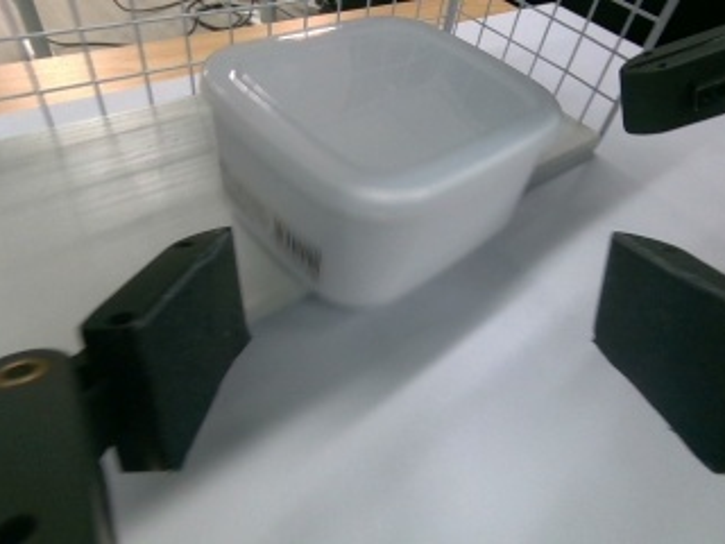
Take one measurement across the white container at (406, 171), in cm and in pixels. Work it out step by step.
Actual size ≈ 13.6 cm
Edge pixels: (229, 190), (557, 123)
Size in the image = √((557 - 229)² + (190 - 123)²) = 335 px
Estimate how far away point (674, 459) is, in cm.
19.6
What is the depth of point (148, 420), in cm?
7.4
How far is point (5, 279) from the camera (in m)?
0.183
